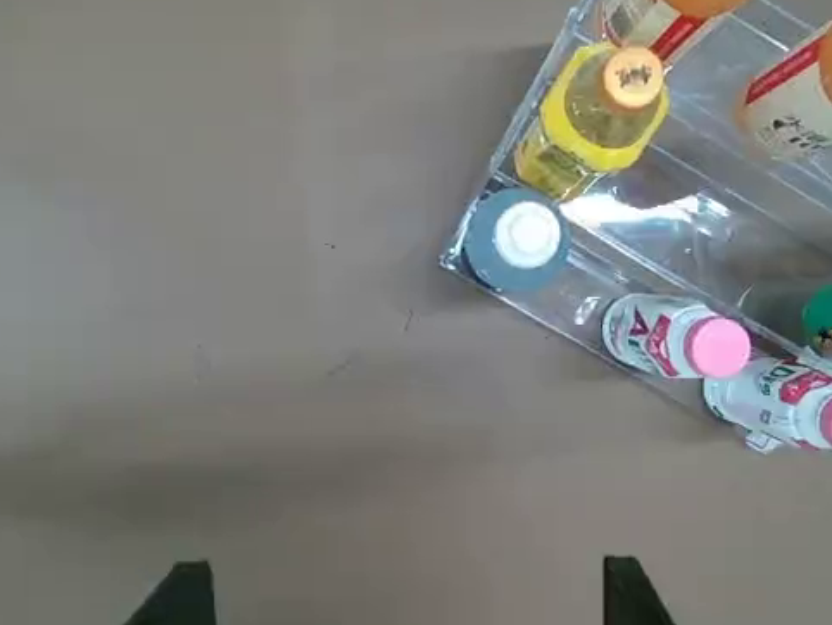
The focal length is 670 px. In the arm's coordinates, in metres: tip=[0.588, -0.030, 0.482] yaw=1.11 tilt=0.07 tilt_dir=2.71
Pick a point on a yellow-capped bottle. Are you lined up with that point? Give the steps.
Yellow-capped bottle: pixel (605, 106)
Going straight down, the gripper lands at: (445, 362)
Offset right in the picture ≈ 0.083 m
Offset up in the picture ≈ 0.153 m
Picture right, in the arm's axes = (cos(yaw), sin(yaw)) = (cos(1.11), sin(1.11)) = (0.445, 0.896)
Picture up, in the arm's axes = (-sin(yaw), cos(yaw)) = (-0.896, 0.445)
Move = offset right × picture right + offset up × picture up = 0.083 × (0.445, 0.896) + 0.153 × (-0.896, 0.445) = (-0.100, 0.142) m
Goal = tip + move = (0.588, -0.030) + (-0.100, 0.142) = (0.488, 0.112) m
Length of the move = √((-0.100)² + 0.142²) = 0.174 m
Lined up (within 0.02 m)? 0.174 ≥ 0.02, so no
